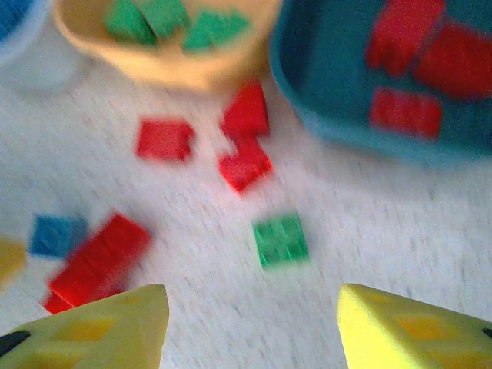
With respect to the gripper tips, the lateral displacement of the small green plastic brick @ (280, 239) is 0.020 metres right.
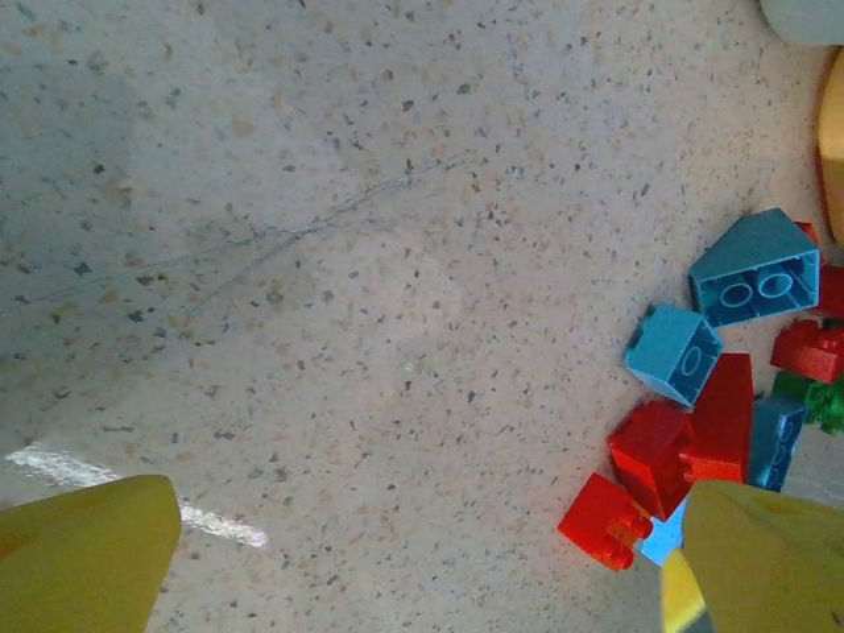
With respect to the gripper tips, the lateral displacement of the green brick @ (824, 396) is 0.255 metres right.
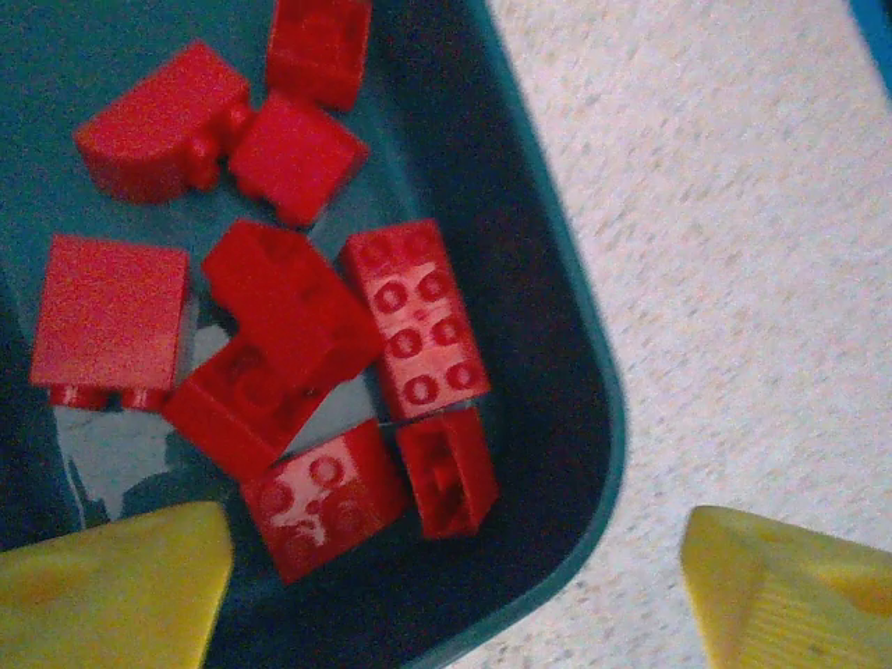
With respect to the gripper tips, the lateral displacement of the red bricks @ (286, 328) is 0.046 metres left.
